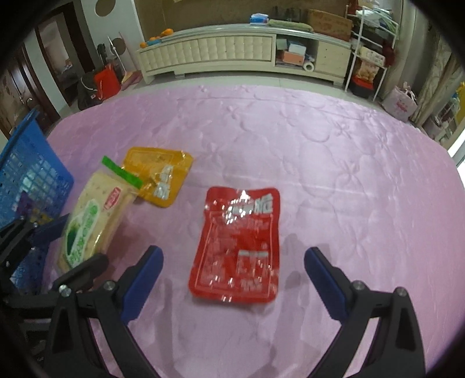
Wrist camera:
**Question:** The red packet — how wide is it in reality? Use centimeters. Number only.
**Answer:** 6.2

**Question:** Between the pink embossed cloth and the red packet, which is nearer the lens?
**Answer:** red packet

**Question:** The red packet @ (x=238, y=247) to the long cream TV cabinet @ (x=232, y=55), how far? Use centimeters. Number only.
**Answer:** 138.5

